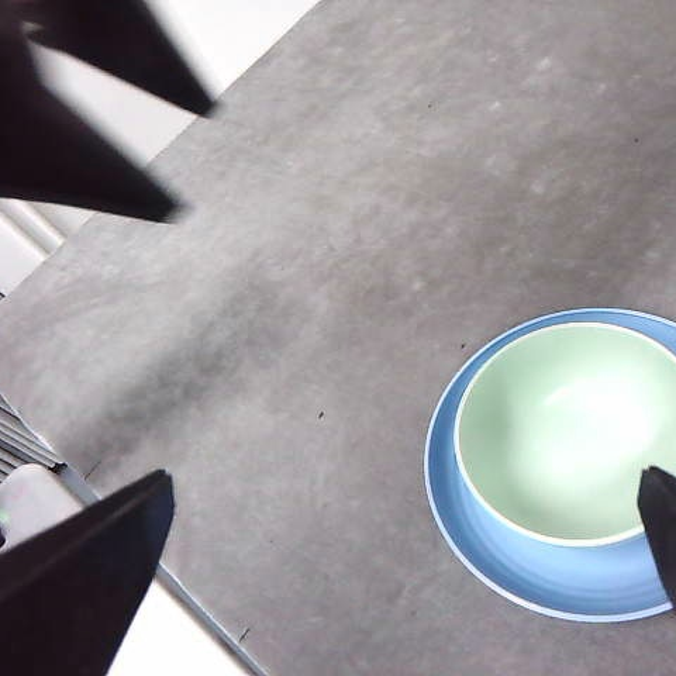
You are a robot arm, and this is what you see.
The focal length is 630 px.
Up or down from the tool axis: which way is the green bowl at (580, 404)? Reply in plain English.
Go down.

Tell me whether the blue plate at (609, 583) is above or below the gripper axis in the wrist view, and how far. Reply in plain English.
A correction of 180 millimeters down.

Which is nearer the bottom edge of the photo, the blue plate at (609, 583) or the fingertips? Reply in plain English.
The blue plate at (609, 583) is closer to the bottom edge than the fingertips.

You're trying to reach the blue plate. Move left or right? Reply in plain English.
Right, as far as I can tell.

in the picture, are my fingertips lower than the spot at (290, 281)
Yes.

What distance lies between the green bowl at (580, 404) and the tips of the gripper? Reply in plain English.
316 millimeters in a straight line.

